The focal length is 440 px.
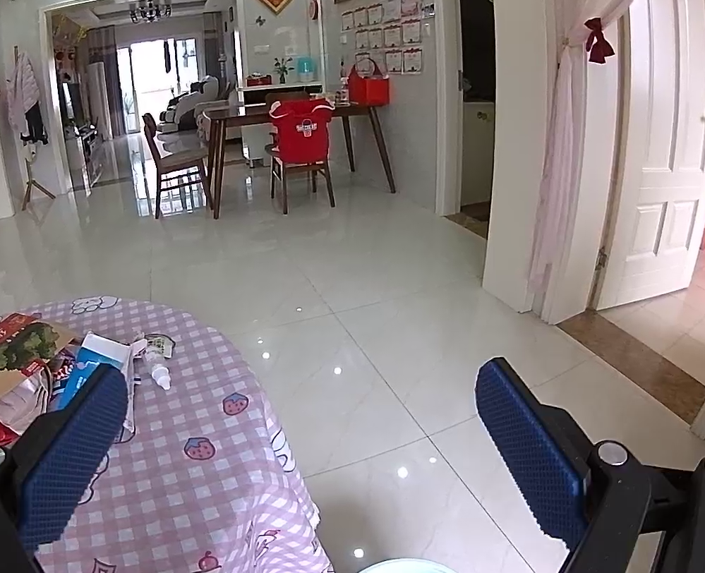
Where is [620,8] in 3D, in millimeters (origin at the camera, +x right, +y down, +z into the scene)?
(905, -848, 989)

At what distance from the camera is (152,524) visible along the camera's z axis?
10.65 inches

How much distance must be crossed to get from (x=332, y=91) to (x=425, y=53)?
1.59m

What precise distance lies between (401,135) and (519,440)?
10.489ft

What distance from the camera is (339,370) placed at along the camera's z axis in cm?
149.1

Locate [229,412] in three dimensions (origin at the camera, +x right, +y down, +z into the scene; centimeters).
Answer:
(-11.3, 12.1, 38.9)

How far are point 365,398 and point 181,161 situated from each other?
2312 millimetres

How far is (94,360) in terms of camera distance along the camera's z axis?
1.242ft

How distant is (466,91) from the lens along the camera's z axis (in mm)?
2643

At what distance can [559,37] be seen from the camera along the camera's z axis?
1255mm

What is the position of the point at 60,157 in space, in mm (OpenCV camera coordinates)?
(-2890, -1245, 3487)

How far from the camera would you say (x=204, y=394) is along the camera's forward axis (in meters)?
0.41

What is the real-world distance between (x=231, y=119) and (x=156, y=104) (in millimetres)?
2522

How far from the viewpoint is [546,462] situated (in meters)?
0.08

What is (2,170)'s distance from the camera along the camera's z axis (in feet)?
9.59

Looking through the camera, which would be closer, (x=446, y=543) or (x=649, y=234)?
(x=446, y=543)

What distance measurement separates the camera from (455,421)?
1.26 meters

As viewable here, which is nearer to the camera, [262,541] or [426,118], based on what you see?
[262,541]

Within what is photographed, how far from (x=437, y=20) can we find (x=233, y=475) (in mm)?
2761

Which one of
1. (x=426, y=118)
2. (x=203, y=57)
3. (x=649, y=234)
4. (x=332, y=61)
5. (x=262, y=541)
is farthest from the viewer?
(x=203, y=57)

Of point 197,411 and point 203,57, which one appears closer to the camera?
point 197,411

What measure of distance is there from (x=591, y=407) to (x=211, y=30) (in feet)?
17.17

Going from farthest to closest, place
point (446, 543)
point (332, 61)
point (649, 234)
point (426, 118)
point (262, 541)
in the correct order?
point (332, 61), point (426, 118), point (649, 234), point (446, 543), point (262, 541)
